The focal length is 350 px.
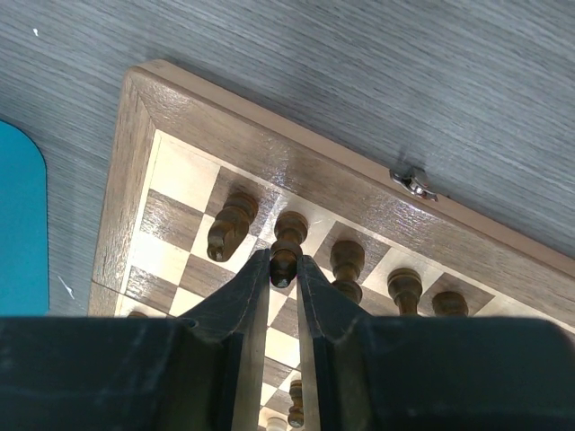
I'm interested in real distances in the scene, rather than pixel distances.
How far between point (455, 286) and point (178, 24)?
7.28 inches

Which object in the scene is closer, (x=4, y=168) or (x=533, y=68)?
(x=533, y=68)

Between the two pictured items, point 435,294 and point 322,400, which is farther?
point 435,294

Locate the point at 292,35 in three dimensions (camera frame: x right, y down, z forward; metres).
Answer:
(0.002, -0.079, 0.154)

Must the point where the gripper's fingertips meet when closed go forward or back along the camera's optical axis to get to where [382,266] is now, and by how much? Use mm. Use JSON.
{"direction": "forward", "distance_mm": 31}

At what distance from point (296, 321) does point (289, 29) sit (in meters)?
0.16

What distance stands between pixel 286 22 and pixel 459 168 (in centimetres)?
10.6

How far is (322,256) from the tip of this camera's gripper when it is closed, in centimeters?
4.0

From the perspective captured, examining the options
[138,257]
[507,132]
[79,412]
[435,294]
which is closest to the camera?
[79,412]

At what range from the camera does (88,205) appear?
22.6cm

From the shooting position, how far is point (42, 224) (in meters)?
0.24

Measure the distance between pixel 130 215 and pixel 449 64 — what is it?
17.3 centimetres

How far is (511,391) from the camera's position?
1.19 inches

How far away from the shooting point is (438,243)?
16.8 centimetres

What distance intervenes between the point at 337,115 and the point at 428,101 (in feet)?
0.14

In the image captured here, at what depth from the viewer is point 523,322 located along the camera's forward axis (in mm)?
34

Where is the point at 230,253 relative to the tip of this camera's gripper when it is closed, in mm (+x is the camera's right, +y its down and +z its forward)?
(-22, -1, 2)

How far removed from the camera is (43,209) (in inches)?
9.08

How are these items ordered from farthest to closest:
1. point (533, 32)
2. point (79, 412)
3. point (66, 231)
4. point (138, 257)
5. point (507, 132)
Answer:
point (66, 231), point (138, 257), point (507, 132), point (533, 32), point (79, 412)

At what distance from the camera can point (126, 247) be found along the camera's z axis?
20.4 cm

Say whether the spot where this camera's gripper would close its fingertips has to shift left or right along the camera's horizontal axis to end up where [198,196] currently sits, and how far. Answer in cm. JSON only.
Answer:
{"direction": "left", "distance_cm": 4.3}

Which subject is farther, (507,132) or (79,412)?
(507,132)

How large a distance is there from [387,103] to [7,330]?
16.0 centimetres

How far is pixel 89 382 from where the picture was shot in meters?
0.03

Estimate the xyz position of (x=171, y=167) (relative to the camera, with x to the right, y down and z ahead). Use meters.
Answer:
(-0.057, -0.023, 0.171)

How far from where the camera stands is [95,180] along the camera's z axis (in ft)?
0.70

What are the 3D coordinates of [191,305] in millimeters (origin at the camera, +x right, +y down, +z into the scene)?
(-61, 57, 221)
